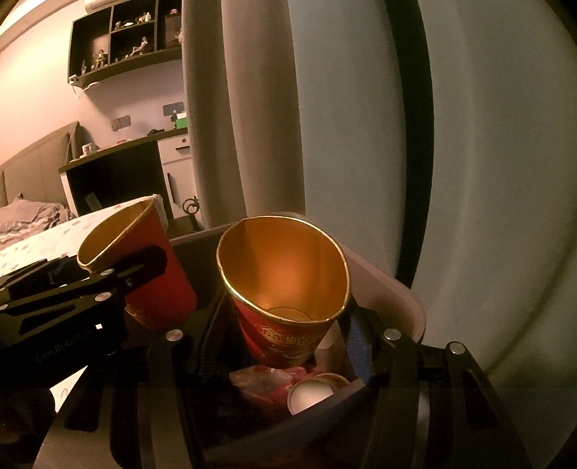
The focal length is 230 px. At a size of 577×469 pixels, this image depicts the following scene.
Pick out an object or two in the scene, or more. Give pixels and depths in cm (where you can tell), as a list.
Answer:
- white cup (310, 394)
- grey trash bin (397, 300): 16.7 cm
- dark desk (114, 168): 123.4 cm

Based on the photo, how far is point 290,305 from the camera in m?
0.153

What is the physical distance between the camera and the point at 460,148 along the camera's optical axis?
0.315ft

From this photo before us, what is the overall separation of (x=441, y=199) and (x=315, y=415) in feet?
0.480

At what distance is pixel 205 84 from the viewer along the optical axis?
1.018 ft

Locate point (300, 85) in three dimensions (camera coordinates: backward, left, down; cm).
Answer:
(-20.7, -1.4, -15.5)

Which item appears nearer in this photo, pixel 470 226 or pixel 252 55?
pixel 470 226

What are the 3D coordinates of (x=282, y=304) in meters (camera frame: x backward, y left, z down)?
(-0.154, 0.004, 0.047)

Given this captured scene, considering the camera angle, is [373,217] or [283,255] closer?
[283,255]

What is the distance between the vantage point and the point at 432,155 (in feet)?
0.456

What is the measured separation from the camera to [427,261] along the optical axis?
6.02 inches

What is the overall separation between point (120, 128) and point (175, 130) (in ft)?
2.515

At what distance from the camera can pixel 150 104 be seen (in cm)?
140.4

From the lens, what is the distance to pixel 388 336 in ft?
0.240

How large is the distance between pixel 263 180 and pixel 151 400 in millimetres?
292

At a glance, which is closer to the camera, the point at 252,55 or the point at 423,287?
the point at 423,287

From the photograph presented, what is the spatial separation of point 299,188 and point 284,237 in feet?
0.577

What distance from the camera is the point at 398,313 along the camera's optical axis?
16.4 centimetres
